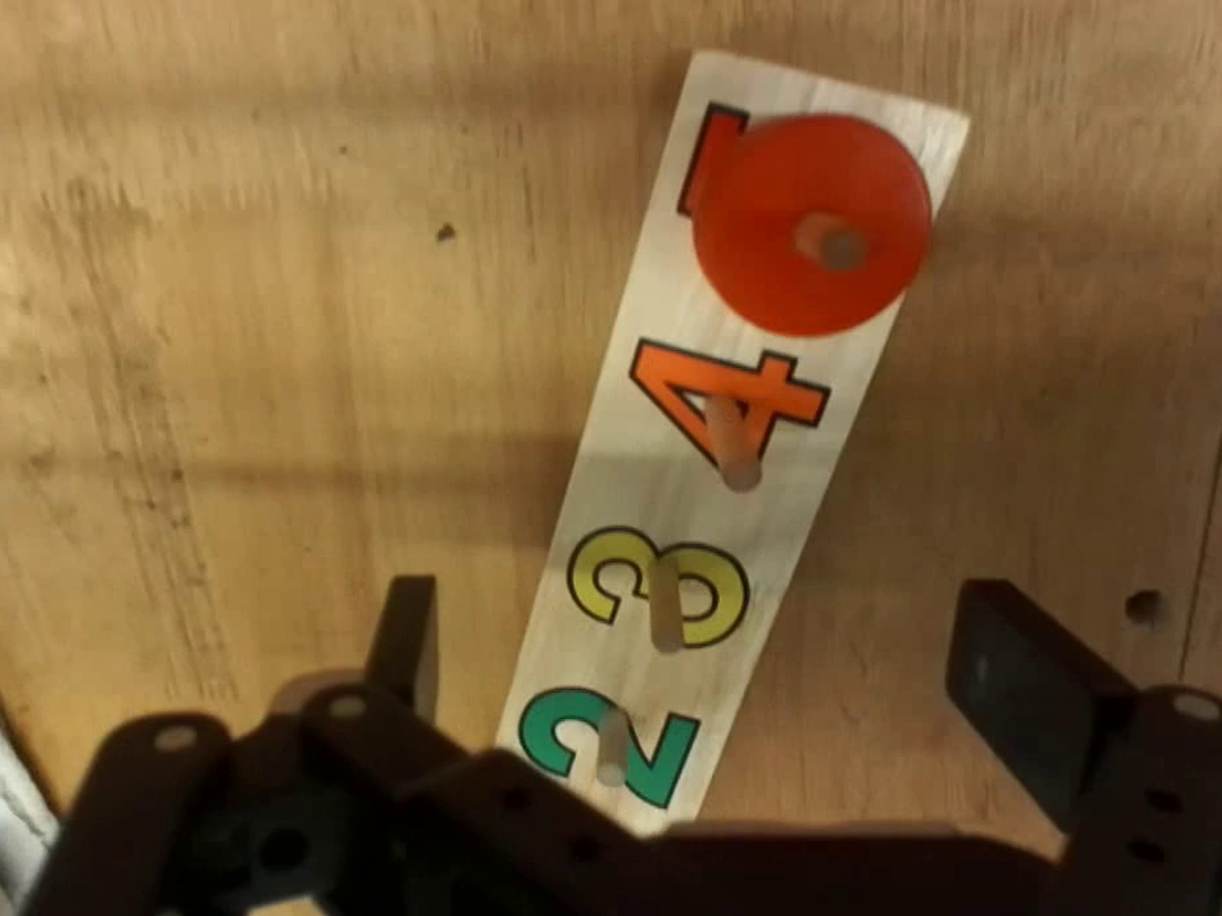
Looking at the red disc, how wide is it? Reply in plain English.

Something like 4.4 cm.

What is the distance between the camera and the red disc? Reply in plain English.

It's about 18.3 cm away.

